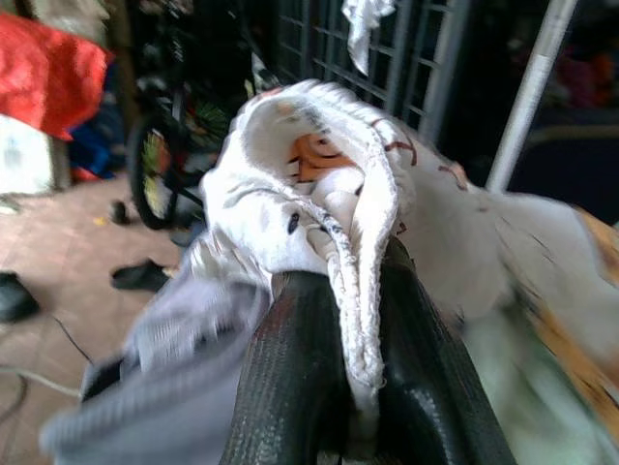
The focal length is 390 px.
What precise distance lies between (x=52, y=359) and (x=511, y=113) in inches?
53.55

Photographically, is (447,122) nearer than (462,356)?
No

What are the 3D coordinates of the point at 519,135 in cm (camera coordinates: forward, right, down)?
(100.0, 53.5, -23.3)

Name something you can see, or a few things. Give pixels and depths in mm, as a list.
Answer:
- white patterned cloth (319, 184): 98 mm

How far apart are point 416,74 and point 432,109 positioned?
0.155 m

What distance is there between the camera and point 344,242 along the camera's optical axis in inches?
2.59

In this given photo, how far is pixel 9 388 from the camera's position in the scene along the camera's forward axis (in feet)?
3.087

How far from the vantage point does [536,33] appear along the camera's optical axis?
37.19 inches

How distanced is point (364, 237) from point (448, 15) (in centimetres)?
113.2

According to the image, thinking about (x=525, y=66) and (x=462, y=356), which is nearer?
(x=462, y=356)

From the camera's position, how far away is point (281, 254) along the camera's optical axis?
2.83 inches

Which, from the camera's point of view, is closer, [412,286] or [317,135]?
[412,286]

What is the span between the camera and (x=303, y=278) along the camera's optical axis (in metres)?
0.067

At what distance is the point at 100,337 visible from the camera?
1.065 meters

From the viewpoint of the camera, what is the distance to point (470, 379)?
5.7 cm

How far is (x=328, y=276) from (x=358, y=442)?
2.6 cm

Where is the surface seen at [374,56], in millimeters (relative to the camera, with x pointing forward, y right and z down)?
(1289, 211, -557)

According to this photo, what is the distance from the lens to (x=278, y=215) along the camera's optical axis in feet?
0.254
